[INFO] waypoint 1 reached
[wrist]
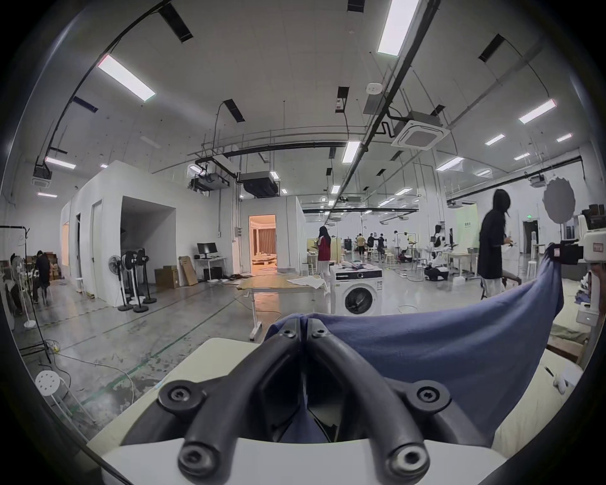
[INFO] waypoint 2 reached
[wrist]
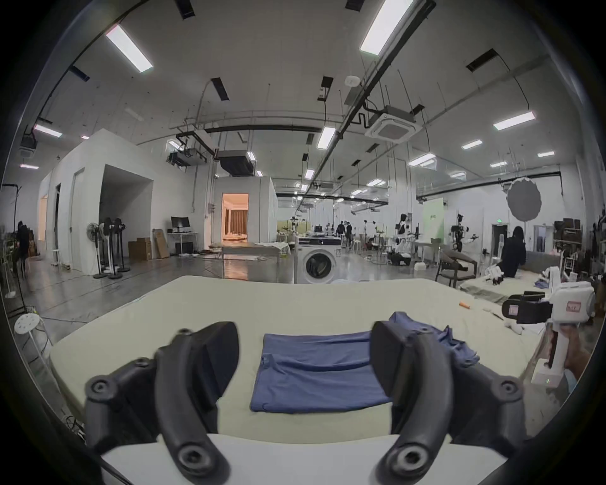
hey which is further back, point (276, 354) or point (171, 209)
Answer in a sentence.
The farther one is point (171, 209).
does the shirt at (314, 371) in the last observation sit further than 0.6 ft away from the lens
Yes
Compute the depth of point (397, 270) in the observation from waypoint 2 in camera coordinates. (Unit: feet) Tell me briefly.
About 14.3 ft.
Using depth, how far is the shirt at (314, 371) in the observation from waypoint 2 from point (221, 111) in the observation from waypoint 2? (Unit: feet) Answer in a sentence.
I'd say 25.1 ft.
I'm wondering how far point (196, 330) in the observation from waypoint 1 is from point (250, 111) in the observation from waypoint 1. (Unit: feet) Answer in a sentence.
My estimate is 19.5 ft.
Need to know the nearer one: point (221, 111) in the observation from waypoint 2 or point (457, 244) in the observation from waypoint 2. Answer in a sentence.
Point (457, 244) in the observation from waypoint 2 is closer.
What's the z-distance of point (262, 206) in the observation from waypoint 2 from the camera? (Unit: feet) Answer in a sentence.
Its depth is about 23.4 ft.
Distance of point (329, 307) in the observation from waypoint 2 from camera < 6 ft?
Yes
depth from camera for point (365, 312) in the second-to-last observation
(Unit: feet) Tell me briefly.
6.7 ft from the camera.
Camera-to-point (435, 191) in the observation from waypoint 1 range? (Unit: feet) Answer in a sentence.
The camera is 19.7 ft from point (435, 191) in the observation from waypoint 1.
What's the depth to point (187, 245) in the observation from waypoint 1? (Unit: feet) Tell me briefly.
Around 16.1 ft.
